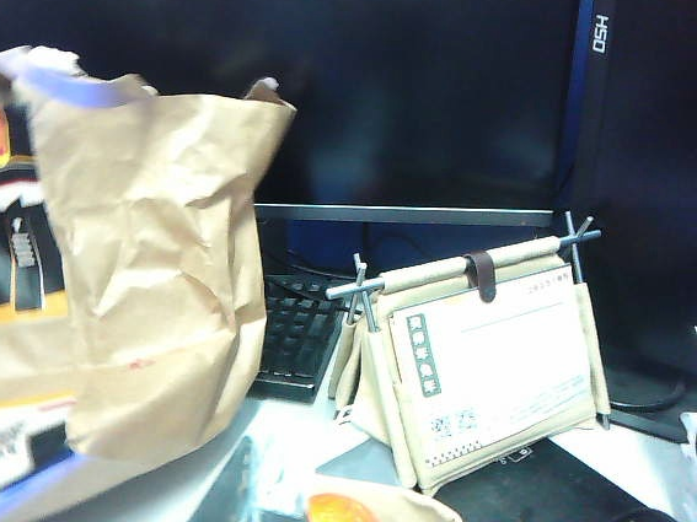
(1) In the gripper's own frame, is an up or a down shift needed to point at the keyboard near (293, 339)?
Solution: down
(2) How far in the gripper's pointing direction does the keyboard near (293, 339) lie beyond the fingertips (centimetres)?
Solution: around 33.6 centimeters
